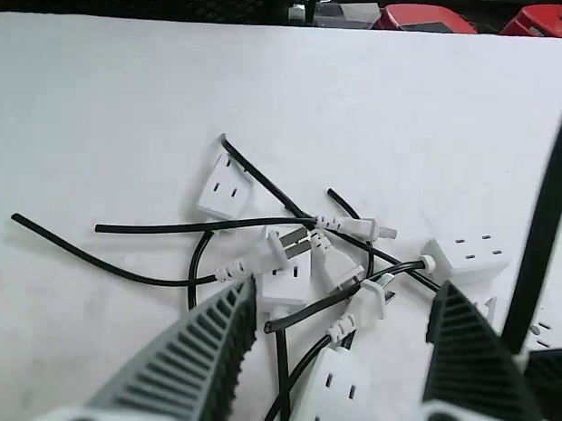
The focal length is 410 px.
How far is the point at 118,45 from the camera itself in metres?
0.295

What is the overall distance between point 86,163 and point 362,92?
7.92 inches

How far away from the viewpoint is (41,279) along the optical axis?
0.199m

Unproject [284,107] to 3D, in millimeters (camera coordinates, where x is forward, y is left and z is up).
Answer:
(292, -2, 73)

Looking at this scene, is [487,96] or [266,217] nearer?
[266,217]

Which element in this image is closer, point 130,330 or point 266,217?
point 130,330

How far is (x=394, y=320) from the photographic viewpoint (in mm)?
221

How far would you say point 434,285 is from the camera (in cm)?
22.8

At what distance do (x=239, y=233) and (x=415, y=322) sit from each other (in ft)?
0.348

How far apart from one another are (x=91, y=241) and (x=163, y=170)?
5.8 cm

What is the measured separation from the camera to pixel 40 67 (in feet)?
0.891

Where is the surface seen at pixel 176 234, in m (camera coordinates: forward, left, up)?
(0.224, 0.057, -0.013)

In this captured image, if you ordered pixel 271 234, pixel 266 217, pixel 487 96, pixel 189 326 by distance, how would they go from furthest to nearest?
pixel 487 96, pixel 266 217, pixel 271 234, pixel 189 326

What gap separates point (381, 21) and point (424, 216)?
0.807 m

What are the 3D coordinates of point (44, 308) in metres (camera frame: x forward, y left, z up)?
(0.192, 0.111, -0.046)

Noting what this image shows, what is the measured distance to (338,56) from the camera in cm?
33.5

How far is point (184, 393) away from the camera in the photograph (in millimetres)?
84

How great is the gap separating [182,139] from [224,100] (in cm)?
4.7

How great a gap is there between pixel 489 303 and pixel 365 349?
0.240 ft

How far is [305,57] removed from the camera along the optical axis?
32.6cm

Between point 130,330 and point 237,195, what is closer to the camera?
point 130,330

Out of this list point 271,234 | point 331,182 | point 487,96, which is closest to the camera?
point 271,234

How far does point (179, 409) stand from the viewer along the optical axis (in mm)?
81
